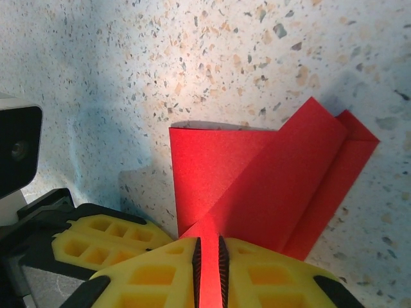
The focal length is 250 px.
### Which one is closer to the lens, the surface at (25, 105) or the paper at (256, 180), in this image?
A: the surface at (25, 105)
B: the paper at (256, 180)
B: the paper at (256, 180)

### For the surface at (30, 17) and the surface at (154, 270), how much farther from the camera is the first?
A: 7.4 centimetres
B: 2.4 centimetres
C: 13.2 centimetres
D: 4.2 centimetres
C: 13.2 centimetres

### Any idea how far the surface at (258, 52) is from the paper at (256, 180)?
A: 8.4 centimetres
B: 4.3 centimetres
B: 4.3 centimetres

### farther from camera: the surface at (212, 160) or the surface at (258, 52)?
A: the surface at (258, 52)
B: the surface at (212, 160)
B: the surface at (212, 160)

